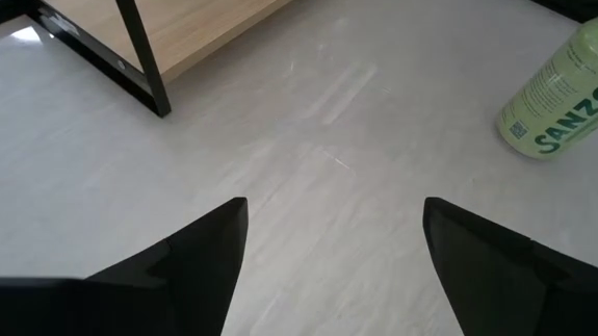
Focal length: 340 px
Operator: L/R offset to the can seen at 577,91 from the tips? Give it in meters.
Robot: It comes to 0.192 m right.
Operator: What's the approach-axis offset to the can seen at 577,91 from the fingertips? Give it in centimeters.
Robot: Roughly 15.0 cm.
